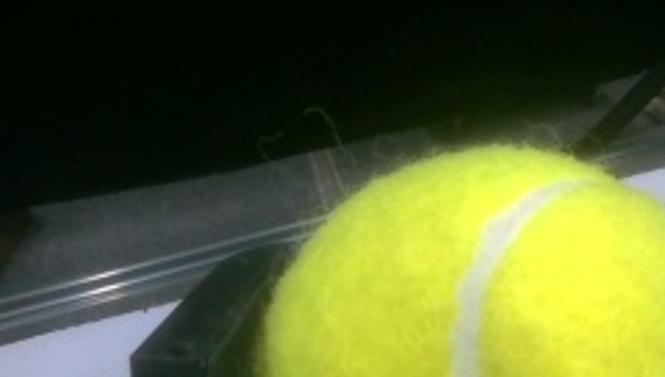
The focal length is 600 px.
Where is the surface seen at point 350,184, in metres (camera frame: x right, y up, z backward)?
(0.044, 0.008, -1.324)

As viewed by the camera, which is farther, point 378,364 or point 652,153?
point 652,153

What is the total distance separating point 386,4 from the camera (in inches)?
39.39

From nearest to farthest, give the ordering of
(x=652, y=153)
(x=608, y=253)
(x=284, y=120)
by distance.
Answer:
(x=608, y=253) < (x=284, y=120) < (x=652, y=153)

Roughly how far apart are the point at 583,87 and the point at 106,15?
902 millimetres

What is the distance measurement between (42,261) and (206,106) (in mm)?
487

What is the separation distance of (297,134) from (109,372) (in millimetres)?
891

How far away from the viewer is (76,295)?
1.188 metres

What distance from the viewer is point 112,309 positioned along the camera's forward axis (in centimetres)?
115.4

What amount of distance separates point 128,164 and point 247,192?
277 mm

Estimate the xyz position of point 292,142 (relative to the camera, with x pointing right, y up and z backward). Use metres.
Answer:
(-0.069, 0.084, -1.168)

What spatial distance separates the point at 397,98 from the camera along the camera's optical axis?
115.1 centimetres

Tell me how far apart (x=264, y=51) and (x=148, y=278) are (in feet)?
1.608

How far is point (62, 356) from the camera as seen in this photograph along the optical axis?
29.5 cm

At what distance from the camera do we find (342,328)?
0.065 meters

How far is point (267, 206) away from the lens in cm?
130.3

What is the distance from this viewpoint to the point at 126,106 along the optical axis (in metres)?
1.044

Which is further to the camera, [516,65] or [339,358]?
[516,65]

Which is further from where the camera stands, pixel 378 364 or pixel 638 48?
pixel 638 48

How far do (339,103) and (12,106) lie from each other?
508mm

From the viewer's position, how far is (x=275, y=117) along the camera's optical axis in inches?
44.01

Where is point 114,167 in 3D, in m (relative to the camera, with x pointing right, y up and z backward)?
(-0.371, 0.033, -1.129)

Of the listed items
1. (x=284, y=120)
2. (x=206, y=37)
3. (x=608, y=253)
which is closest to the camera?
(x=608, y=253)
